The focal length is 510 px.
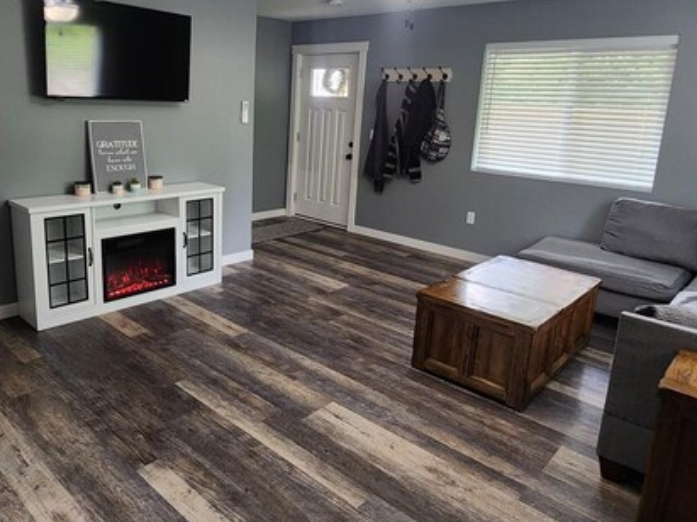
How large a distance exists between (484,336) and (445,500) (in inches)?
36.1

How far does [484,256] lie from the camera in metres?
5.22

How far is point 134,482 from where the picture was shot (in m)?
2.00

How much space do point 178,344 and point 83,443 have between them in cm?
96

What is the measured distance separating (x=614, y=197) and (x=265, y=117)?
3.73m

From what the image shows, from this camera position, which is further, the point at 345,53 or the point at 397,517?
the point at 345,53

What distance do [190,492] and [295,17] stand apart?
210 inches

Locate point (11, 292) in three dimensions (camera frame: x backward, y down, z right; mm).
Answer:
(-3143, 210, -2221)

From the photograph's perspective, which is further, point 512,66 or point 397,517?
point 512,66

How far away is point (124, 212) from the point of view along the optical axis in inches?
141

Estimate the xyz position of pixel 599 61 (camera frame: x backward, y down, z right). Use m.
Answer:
(-4.37, -1.64, 2.01)

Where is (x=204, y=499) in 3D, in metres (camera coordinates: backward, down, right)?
(-1.97, 0.89, -0.55)

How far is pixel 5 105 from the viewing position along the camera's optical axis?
2.85 metres

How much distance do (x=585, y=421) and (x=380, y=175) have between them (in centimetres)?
341

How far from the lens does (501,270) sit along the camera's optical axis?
3.46 metres

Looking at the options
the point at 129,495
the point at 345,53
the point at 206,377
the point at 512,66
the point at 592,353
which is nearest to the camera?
the point at 129,495

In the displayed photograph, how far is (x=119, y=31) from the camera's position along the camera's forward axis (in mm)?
3215

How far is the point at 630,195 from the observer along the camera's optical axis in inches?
175

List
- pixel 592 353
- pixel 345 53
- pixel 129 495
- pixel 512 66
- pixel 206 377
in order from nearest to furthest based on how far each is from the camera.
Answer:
pixel 129 495
pixel 206 377
pixel 592 353
pixel 512 66
pixel 345 53

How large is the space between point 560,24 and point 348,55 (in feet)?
7.29

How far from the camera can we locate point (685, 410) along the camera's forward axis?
1.74 metres

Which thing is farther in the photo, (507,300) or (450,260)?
(450,260)

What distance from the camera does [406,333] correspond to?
3.54 meters
